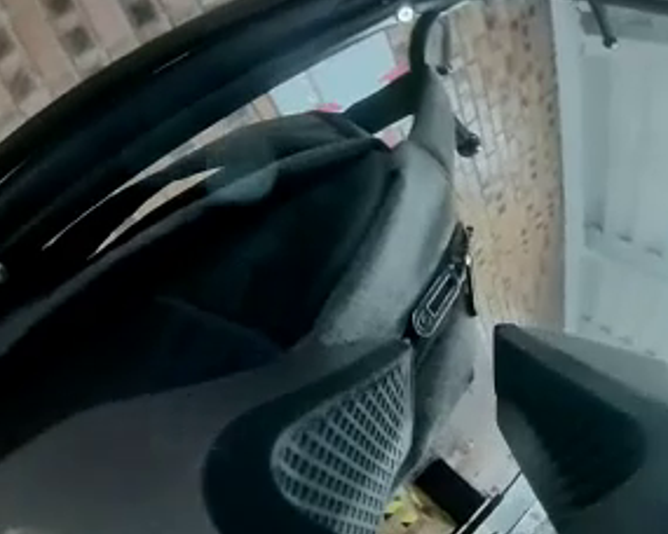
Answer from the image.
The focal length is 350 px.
How far away from the viewer does pixel (263, 113) sit? In centimetres, please.
Answer: It's 71.9 cm away.
Not the pixel distance, the real one: how far is pixel (254, 242) from pixel (198, 113)? In centimetres, please.
Answer: roughly 8.4 cm
Pixel (198, 113) is how far from the camera? In centimetres, please.
Answer: Maybe 16.5 cm.
